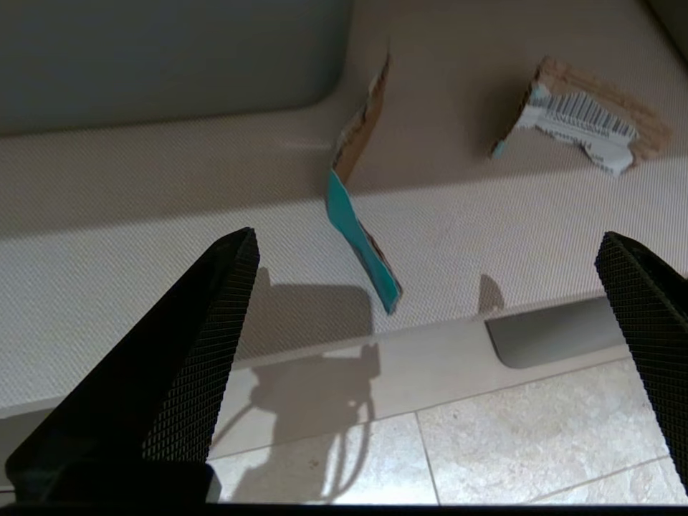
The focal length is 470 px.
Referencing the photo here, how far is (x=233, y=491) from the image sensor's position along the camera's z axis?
0.590m

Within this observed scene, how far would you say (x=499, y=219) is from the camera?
26.2 cm

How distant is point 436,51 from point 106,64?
19.7cm

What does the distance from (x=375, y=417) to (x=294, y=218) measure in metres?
0.467

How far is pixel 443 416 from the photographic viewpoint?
64.9 centimetres

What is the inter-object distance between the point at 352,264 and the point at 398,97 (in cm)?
11.7

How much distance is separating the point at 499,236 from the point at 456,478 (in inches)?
18.75

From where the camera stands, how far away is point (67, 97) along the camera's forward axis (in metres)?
0.235

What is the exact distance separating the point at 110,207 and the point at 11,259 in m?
0.046

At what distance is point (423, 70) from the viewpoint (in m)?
0.300

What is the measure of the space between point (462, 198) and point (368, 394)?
44.0 centimetres

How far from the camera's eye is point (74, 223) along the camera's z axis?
23.0 cm

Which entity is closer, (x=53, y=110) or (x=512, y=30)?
(x=53, y=110)

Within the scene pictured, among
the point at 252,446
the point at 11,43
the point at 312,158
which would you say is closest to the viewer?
the point at 11,43

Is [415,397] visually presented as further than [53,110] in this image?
Yes

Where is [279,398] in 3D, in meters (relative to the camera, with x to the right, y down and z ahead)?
(-0.083, 0.183, 0.612)

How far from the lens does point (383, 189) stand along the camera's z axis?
26.0 cm

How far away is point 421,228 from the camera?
0.829 feet

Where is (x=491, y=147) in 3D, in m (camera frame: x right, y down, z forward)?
(0.091, -0.068, 0.281)

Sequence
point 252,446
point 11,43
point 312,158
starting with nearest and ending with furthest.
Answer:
point 11,43
point 312,158
point 252,446

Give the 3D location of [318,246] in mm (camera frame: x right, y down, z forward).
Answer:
(-13, -6, 241)

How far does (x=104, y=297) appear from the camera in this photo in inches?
8.56

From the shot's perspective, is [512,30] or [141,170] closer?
[141,170]
